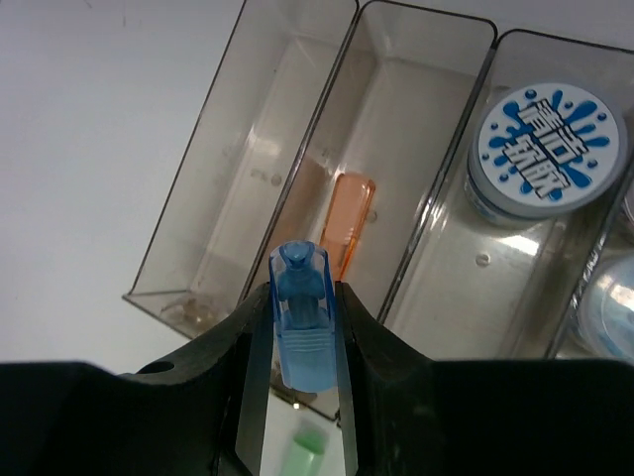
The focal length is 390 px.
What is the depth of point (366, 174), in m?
0.277
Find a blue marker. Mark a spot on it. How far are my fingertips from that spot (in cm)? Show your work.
Where the fingertips would meet: at (305, 291), depth ≈ 14.9 cm
Blue marker: at (298, 286), depth ≈ 13.9 cm
Forward = object depth − fingertip depth = 13.9 − 14.9 = -1.0 cm
Right of the fingertips ≈ -0.2 cm
Down from the fingertips ≈ -0.3 cm
Distance = √(forward² + right² + down²) = √((-1.0)² + (-0.2)² + (-0.3)²) = 1.1 cm
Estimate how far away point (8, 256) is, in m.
0.389
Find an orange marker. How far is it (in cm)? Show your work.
Location: (349, 213)
Opposite edges: (325, 220), (361, 231)
Size in the image = √((361 − 325)² + (231 − 220)²) = 38 px
Real size ≈ 2.5 cm
Depth = focal length × real size / size in the image = 390 × 2.5 / 38 = 25.7 cm
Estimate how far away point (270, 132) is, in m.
0.304
